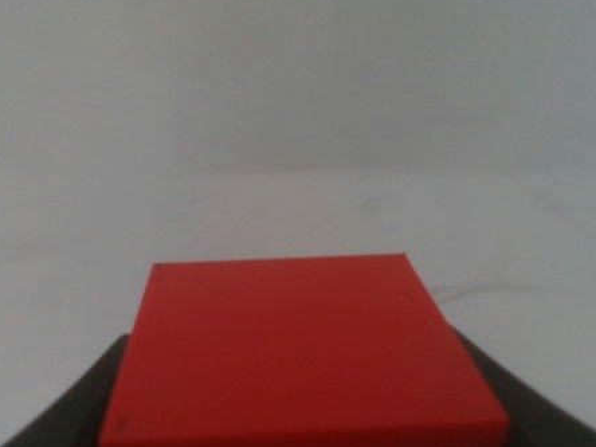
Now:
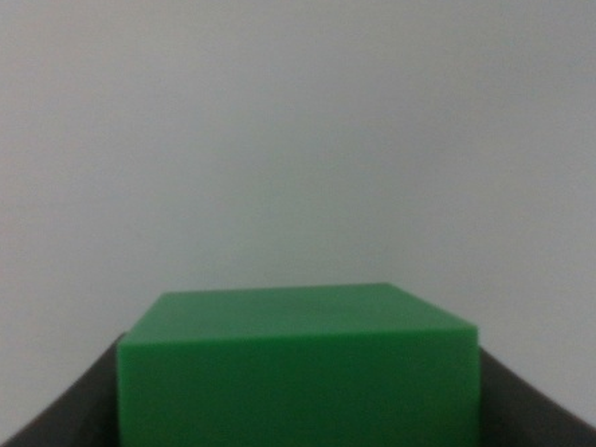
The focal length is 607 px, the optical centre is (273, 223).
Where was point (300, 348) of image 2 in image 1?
moved
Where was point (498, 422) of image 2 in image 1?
on the gripper
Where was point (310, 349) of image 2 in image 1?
moved
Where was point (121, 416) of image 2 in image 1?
on the gripper
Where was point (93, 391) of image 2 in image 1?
on the gripper
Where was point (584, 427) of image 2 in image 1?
on the gripper
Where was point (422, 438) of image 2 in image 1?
moved
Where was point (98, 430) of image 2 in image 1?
on the gripper
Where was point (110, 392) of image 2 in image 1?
on the gripper
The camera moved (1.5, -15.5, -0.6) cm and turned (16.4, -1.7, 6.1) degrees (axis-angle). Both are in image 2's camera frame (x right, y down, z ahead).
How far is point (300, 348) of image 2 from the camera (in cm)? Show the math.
In image 1: it moved, so can't triangulate
Estimated depth ≈ 9.8 cm
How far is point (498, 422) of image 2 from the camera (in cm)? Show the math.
In image 1: it moves with the camera, so can't triangulate
Estimated depth ≈ 8.5 cm
